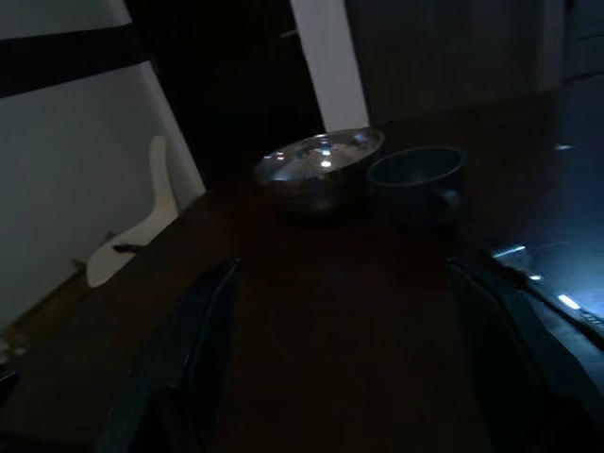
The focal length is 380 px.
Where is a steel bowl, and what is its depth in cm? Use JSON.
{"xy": [305, 165], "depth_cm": 51.8}
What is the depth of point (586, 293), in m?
0.240
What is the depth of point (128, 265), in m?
0.521
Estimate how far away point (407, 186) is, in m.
0.326
